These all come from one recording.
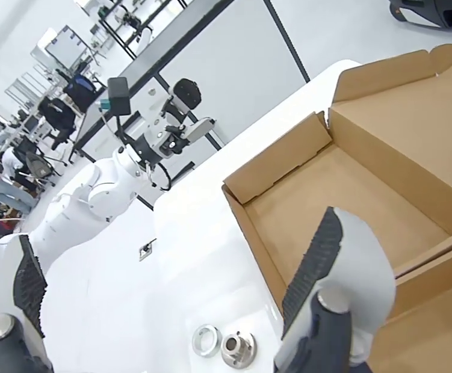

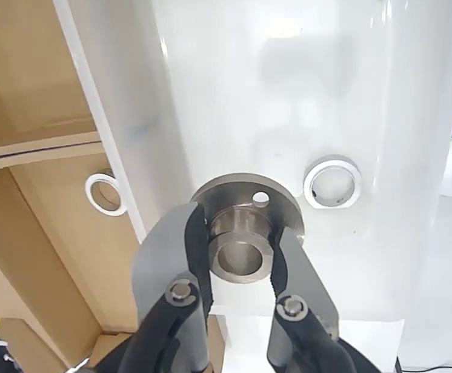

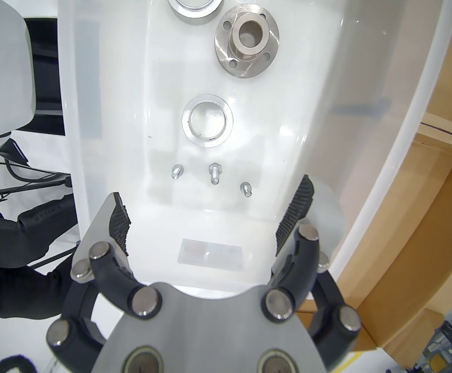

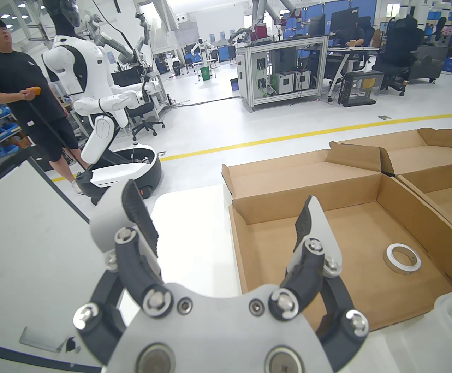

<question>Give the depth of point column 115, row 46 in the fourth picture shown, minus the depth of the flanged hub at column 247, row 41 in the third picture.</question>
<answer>2.334 meters</answer>
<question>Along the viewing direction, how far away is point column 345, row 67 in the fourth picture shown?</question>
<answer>2.443 meters</answer>
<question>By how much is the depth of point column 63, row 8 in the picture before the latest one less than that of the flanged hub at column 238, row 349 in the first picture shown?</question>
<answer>0.317 meters</answer>
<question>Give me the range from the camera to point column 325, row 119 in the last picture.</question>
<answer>2.229 meters</answer>
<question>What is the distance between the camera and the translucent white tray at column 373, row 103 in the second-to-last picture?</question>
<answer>0.120 meters</answer>
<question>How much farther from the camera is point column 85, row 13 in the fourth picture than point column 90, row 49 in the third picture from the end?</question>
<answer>2.090 meters</answer>
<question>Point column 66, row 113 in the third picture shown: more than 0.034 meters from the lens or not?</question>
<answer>Yes</answer>
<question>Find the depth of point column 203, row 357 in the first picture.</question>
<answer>0.427 meters</answer>
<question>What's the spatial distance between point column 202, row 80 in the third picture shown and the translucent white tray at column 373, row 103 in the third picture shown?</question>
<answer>0.140 meters</answer>
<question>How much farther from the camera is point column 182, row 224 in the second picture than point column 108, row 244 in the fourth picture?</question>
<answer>0.031 meters</answer>
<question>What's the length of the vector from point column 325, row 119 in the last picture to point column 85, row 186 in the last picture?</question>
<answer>2.869 meters</answer>
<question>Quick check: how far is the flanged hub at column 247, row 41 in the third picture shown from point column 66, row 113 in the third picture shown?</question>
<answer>0.143 meters</answer>
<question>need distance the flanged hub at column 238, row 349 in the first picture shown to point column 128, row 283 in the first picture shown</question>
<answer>1.724 meters</answer>
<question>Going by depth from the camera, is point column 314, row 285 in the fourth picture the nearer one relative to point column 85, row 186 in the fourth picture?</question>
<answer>Yes</answer>
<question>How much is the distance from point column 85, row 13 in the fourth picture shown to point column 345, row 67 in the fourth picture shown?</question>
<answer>4.063 meters</answer>
